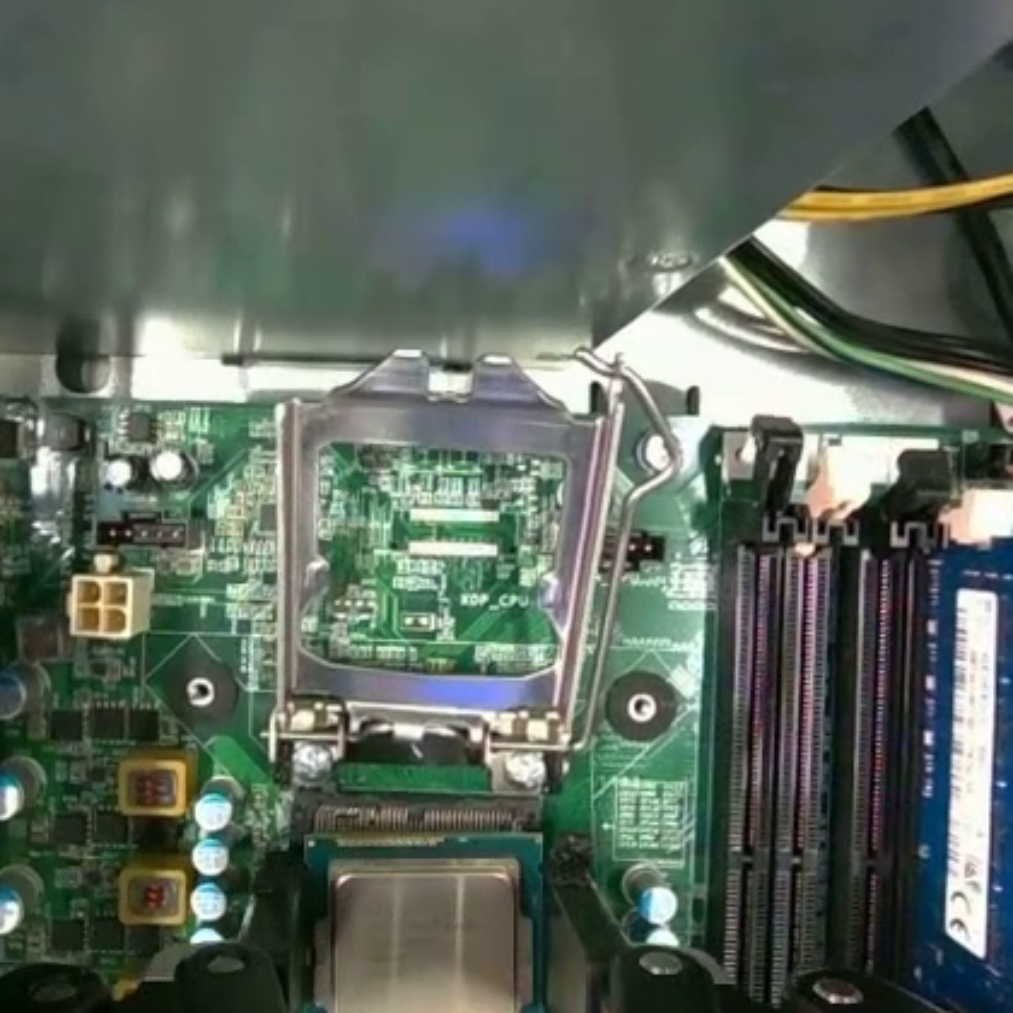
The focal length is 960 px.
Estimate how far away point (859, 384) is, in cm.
16.8
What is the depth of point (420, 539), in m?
0.163
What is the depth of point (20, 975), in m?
0.109
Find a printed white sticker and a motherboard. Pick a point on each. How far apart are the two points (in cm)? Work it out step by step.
Printed white sticker: pixel (973, 773), depth ≈ 14.1 cm
Motherboard: pixel (44, 748), depth ≈ 16.4 cm
Gap in the image plane ≈ 14.6 cm
Depth gap = 16.4 - 14.1 = 2.3 cm
Total distance = √(gap in the image plane² + depth gap²) = √(14.6² + 2.3²) = 14.8 cm
